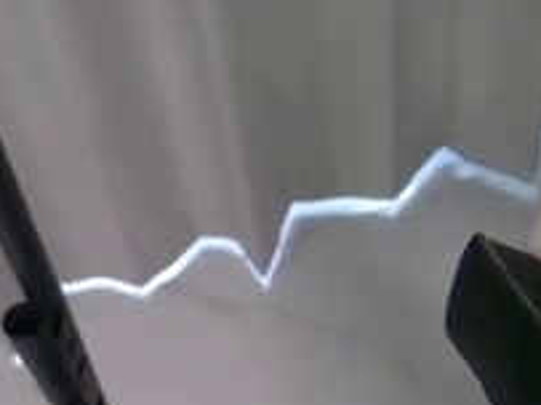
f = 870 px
(1) how far between the surface at (374, 91) and the surface at (99, 297)
Solution: Straight line: 0.50 meters.
(2) Between the surface at (387, 289) and the surface at (83, 43), what's closest to the camera?
Solution: The surface at (83, 43) is nearer.
(3) Would you say the surface at (187, 361) is behind the surface at (25, 334), depth-wise, from the camera's view? Yes or no?
Solution: Yes
(4) Could you estimate how far the surface at (374, 91) is from the camera?
Solution: I'd estimate 1.27 meters.
(5) What's the range from the camera to the surface at (99, 297)?
Solution: 1.34 meters, roughly.
(6) Where along the depth axis is the surface at (425, 371), counting from the camera?
Solution: 1.24 meters or so.
(7) Please determine how far apart the surface at (187, 361) and the surface at (25, 334) are.
Solution: My estimate is 0.83 meters.
